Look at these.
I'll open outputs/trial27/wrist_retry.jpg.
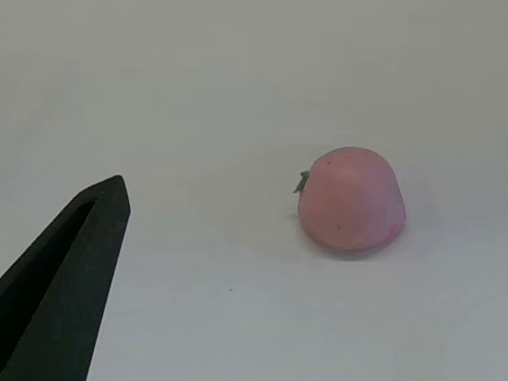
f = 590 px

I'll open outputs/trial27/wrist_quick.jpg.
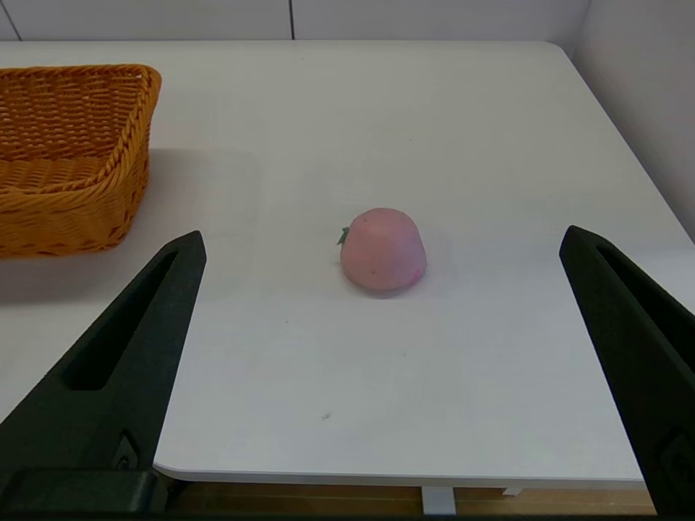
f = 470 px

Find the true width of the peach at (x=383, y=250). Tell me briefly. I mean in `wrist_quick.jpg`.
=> The width of the peach at (x=383, y=250) is 2.4 inches.
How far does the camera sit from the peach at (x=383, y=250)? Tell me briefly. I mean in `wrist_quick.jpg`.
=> The depth of the peach at (x=383, y=250) is 12.5 inches.
